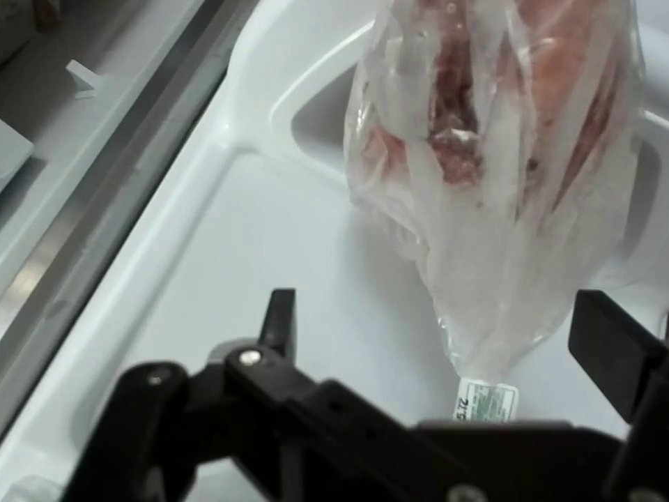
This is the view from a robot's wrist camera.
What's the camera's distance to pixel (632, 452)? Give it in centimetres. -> 7.8 cm
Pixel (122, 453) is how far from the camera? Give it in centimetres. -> 8.6 cm
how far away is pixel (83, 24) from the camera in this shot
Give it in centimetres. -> 52.8 cm
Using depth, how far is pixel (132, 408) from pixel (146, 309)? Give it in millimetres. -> 174 mm
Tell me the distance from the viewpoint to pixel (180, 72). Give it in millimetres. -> 315 mm
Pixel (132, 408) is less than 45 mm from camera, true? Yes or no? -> no
